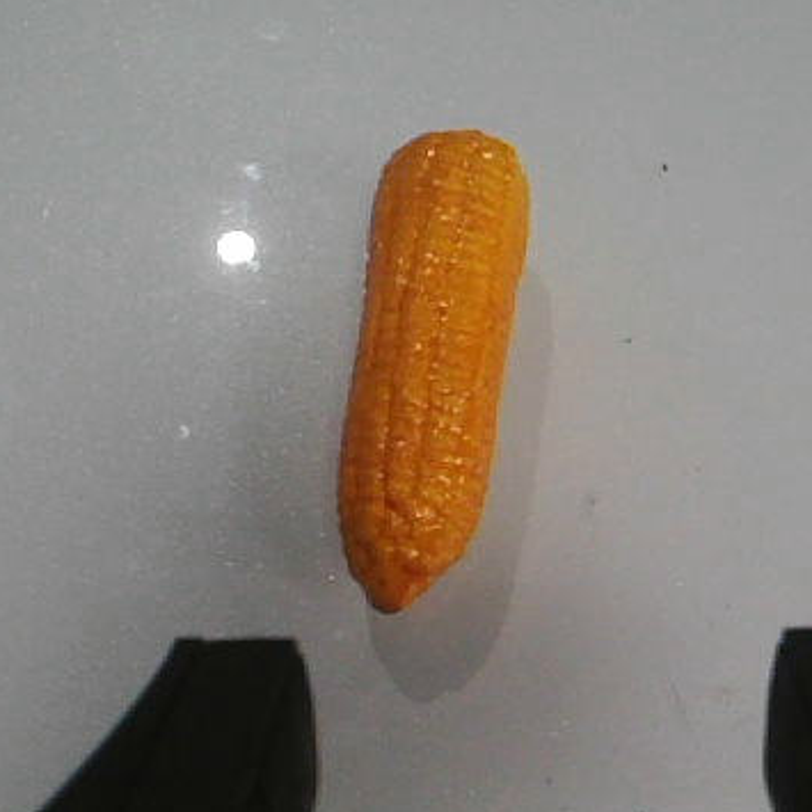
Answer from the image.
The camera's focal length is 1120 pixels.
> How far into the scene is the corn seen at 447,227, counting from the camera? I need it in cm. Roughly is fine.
It's about 30 cm away.
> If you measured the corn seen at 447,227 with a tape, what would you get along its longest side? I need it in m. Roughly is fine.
0.13 m end to end.
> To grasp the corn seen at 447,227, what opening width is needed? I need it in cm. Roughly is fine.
Around 4 cm across.
